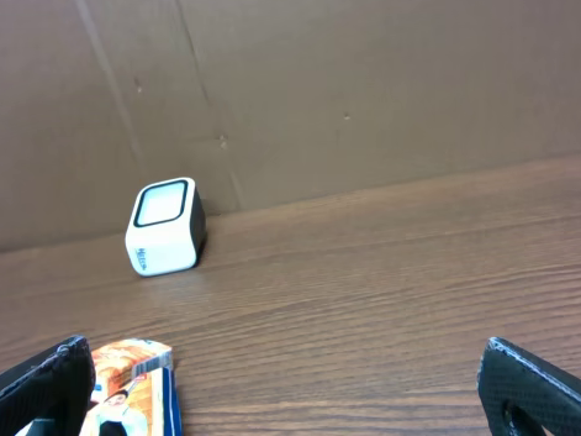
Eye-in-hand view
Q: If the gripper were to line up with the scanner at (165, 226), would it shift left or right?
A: left
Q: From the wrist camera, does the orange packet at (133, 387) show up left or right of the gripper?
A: left
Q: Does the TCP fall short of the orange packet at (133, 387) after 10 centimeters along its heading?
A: yep
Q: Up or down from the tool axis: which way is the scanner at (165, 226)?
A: down
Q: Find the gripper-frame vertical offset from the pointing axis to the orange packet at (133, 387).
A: 17.0 centimeters down
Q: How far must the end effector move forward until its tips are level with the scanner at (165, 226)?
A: about 39.0 centimeters
